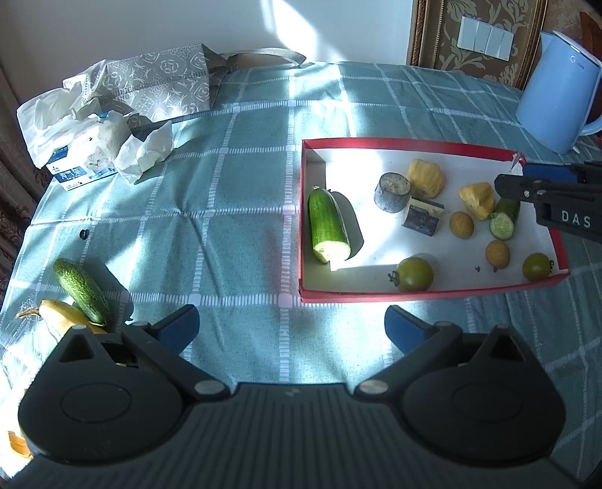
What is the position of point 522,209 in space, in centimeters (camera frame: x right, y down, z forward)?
(30.6, -3.8, 27.7)

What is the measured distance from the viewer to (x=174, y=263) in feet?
0.910

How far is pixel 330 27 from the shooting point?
547 millimetres

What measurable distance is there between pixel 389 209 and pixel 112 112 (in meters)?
0.430

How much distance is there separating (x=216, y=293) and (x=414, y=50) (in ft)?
2.130

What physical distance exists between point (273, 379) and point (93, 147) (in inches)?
15.04

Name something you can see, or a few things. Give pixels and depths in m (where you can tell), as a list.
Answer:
- red-rimmed box (304, 208)
- tissue pack (86, 150): 0.315 m
- banana (62, 314): 0.216 m
- checked tablecloth (225, 210): 0.312 m
- blue kettle (552, 93)
- patterned bag (161, 83): 0.379 m

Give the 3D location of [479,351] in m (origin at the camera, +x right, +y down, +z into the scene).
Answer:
(0.057, 0.035, 0.067)

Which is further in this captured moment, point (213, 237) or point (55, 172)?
point (55, 172)

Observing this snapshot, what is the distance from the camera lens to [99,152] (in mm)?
325

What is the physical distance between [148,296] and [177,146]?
0.772ft

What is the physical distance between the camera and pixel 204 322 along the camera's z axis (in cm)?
24.4

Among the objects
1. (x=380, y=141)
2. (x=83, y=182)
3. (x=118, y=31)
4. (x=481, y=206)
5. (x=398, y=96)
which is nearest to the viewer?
(x=481, y=206)

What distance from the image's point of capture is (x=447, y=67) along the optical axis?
1.743ft

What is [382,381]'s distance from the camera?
0.204 ft

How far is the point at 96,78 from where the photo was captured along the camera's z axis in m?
0.336

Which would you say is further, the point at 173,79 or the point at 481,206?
the point at 173,79

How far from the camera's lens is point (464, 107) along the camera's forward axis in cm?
40.5
